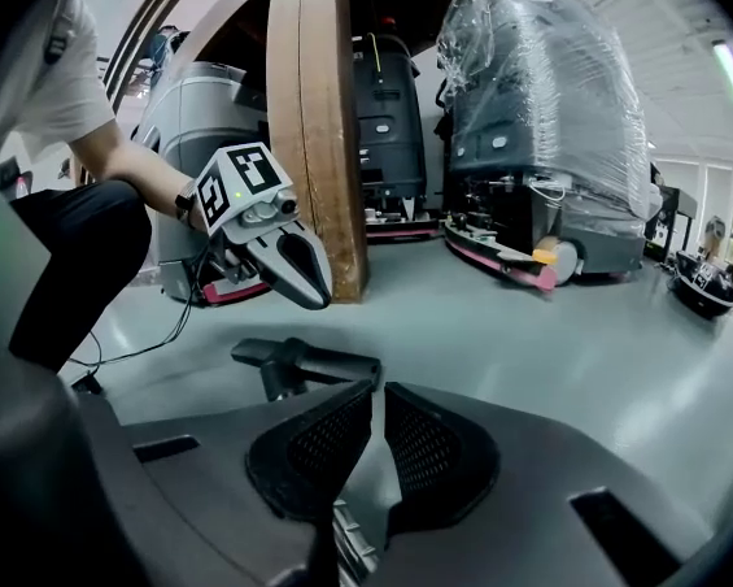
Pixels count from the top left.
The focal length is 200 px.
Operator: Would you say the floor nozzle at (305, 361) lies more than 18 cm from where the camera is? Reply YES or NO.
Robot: YES
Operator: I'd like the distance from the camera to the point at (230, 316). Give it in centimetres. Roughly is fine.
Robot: 45 cm.
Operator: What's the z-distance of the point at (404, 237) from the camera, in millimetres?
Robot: It's 902 mm away.
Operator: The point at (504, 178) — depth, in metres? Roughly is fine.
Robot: Estimated at 0.45 m.
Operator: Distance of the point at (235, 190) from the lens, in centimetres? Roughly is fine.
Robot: Depth: 15 cm.
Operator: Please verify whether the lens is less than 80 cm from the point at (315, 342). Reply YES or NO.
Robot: YES
